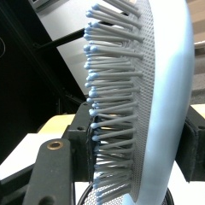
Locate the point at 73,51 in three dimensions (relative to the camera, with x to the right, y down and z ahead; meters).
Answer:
(-0.232, -0.418, 1.545)

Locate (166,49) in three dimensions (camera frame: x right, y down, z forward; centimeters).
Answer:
(2.2, -1.8, 6.2)

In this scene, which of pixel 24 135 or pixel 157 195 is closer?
pixel 157 195

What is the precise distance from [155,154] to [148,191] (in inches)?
0.72

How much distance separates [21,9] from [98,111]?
141.6cm

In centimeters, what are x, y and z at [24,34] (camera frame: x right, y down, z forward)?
(-51.8, -45.3, 127.2)

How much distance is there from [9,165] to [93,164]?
1.512 feet

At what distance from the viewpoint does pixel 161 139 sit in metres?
0.07

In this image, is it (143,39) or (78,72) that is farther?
(78,72)

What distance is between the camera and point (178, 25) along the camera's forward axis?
6.0cm

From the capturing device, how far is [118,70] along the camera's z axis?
8.1 cm

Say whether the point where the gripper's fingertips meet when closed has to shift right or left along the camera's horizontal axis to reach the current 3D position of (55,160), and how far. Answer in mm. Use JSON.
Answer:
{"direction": "left", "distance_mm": 34}

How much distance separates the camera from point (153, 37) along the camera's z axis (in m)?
0.07

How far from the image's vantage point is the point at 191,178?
3.08 inches

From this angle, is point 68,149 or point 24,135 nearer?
point 68,149

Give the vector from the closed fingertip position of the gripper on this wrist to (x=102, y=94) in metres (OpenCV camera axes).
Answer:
(-0.017, -0.012, -0.028)

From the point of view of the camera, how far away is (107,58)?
0.08 metres

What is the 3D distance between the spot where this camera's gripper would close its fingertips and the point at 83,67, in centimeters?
154.6

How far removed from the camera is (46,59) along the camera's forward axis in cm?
137.1

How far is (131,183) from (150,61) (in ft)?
0.19

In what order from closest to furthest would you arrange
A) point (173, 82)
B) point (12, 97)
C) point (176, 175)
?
1. point (173, 82)
2. point (176, 175)
3. point (12, 97)

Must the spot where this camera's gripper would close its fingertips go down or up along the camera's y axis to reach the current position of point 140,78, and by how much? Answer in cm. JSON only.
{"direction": "up", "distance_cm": 1.8}

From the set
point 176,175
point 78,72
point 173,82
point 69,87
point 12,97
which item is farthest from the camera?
point 78,72

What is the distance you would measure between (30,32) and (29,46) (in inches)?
3.97

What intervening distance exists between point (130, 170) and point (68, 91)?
145.3 centimetres

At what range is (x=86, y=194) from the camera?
18.2 centimetres

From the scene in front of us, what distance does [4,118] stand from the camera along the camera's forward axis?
52.10 inches
